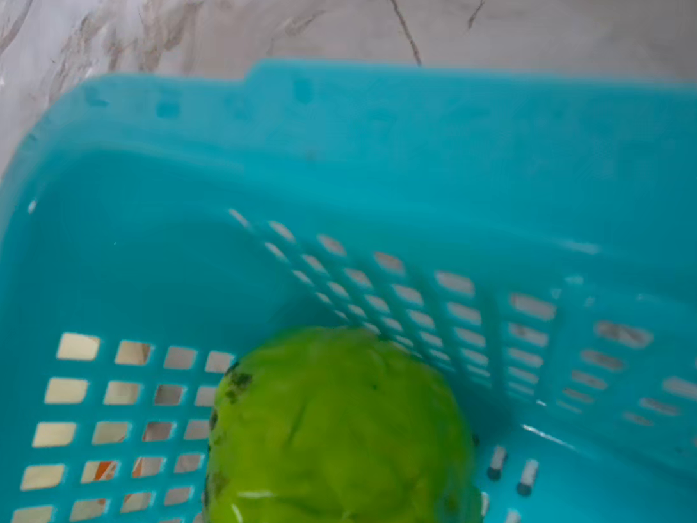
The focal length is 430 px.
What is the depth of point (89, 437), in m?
0.110
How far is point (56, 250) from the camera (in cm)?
9.3
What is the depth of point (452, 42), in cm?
15.4
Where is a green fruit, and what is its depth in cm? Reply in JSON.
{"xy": [341, 498], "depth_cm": 8.7}
